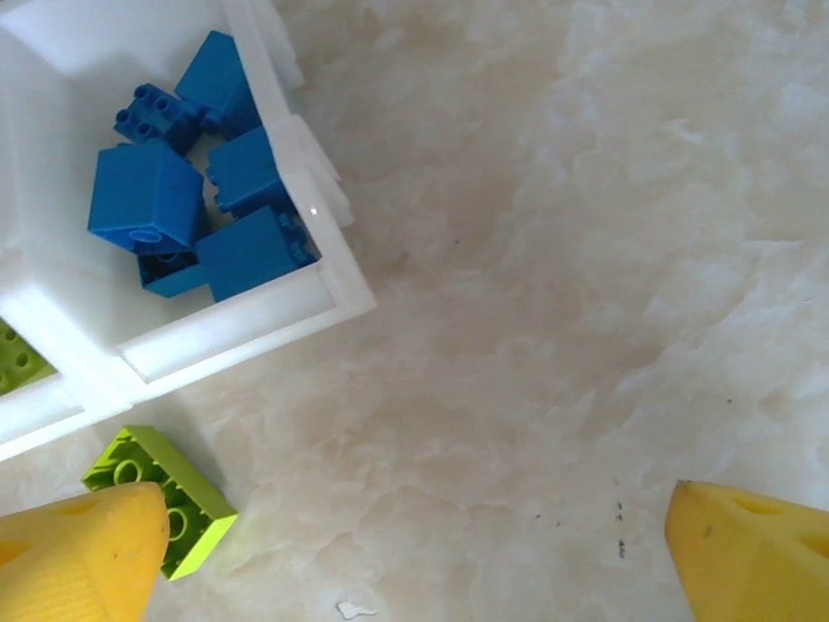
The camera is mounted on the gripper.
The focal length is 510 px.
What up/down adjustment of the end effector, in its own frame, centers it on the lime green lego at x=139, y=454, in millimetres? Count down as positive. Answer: 88
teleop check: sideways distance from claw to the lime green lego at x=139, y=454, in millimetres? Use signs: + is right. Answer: -129
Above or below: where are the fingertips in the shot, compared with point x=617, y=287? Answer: Below
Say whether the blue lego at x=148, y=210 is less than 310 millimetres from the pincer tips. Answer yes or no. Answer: Yes
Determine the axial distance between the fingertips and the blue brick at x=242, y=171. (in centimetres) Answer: 17.1
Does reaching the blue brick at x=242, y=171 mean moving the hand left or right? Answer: left
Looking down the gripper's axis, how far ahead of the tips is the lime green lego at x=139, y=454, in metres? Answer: 0.116
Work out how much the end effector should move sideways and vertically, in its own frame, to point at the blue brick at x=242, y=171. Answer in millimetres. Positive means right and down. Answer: -79, -31
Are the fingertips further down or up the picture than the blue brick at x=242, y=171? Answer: Down
